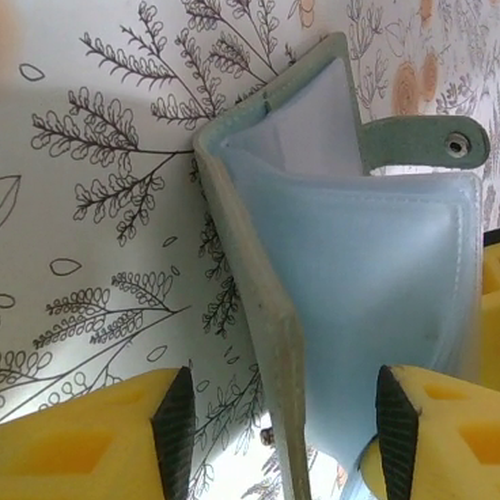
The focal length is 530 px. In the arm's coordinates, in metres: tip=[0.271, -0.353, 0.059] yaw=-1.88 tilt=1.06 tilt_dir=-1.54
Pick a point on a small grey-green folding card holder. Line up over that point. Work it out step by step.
Small grey-green folding card holder: at (355, 264)
Going straight down, the gripper lands at: (115, 340)
Error right in the image: about 0.023 m
Error up in the image: about 0.018 m
Image right, in the arm's axes = (cos(yaw), sin(yaw)) = (cos(-1.88), sin(-1.88)) = (-0.304, -0.953)
Image up, in the arm's axes = (-sin(yaw), cos(yaw)) = (0.953, -0.304)
Move = error right * image right + error up * image up = 0.023 * (-0.304, -0.953) + 0.018 * (0.953, -0.304) = (0.010, -0.027) m
Goal = tip + move = (0.271, -0.353) + (0.010, -0.027) = (0.281, -0.380) m
Length of the move = sqrt(0.010^2 + (-0.027)^2) = 0.029 m
Lined up before moving (within 0.02 m)? 0.029 >= 0.02, so no
